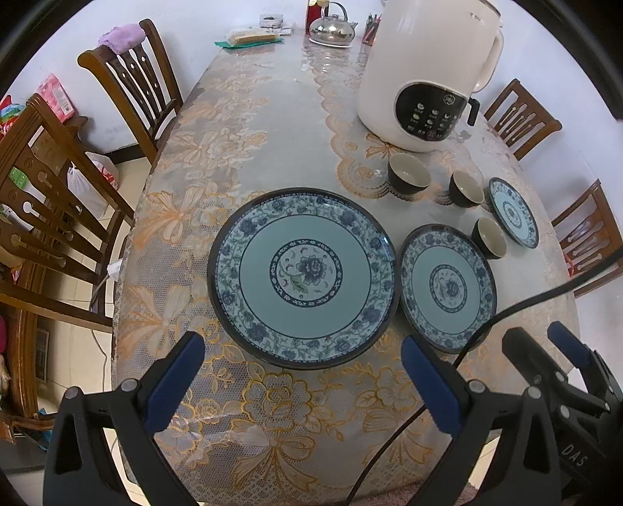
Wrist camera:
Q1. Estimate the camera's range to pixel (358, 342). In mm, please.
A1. Around 190mm.

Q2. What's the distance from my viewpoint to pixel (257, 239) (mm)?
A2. I'd say 227mm.

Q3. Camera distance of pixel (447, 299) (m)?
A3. Pixel (447, 299) sits about 0.223m away.

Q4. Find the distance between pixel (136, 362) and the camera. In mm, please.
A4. Depth: 176mm.

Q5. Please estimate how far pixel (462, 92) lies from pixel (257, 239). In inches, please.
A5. That's roughly 12.6in.

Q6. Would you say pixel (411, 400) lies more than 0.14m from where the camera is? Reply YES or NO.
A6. YES

